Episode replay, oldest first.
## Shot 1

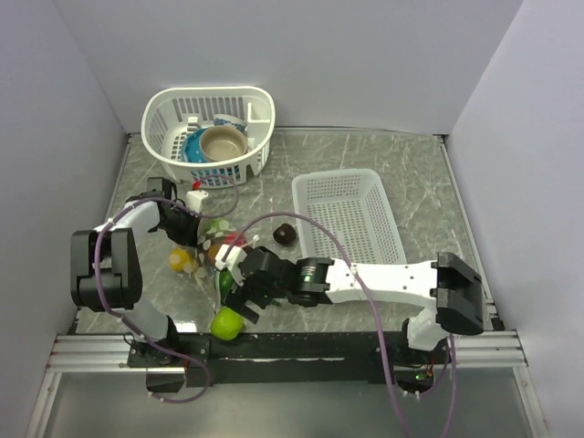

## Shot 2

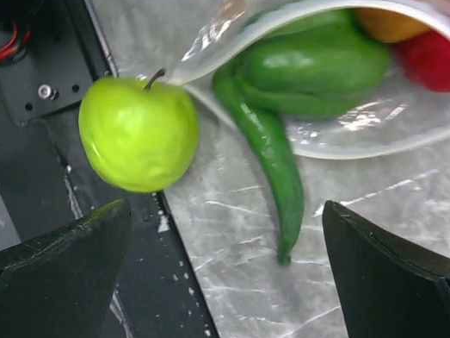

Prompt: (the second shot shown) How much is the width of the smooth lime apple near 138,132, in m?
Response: 0.077 m, roughly.

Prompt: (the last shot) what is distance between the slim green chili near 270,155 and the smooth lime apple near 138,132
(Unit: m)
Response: I get 0.091 m.

